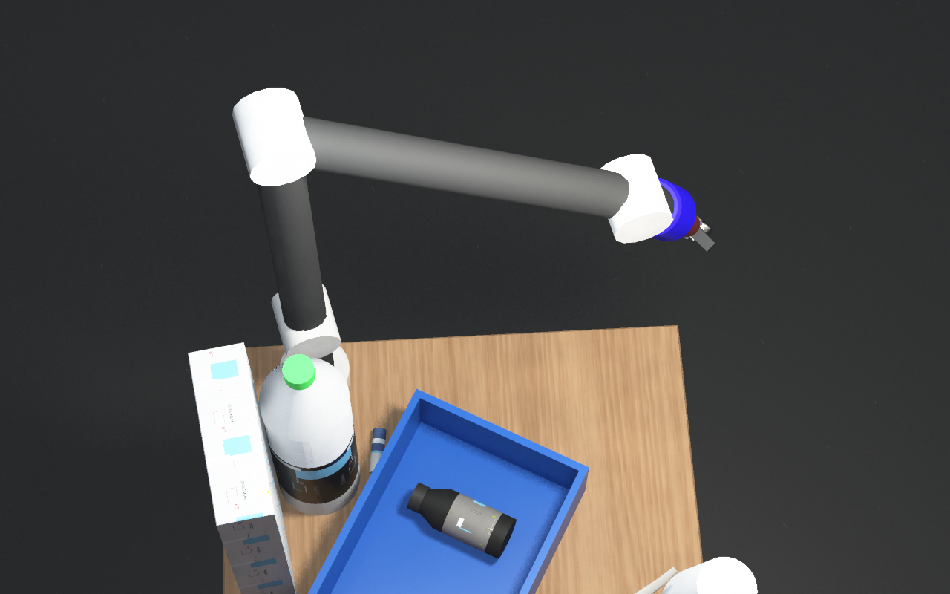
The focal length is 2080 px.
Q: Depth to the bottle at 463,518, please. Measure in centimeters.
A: About 217 cm from the camera.
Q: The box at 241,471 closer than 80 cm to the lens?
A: No
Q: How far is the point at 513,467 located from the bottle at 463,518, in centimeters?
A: I get 10 cm.
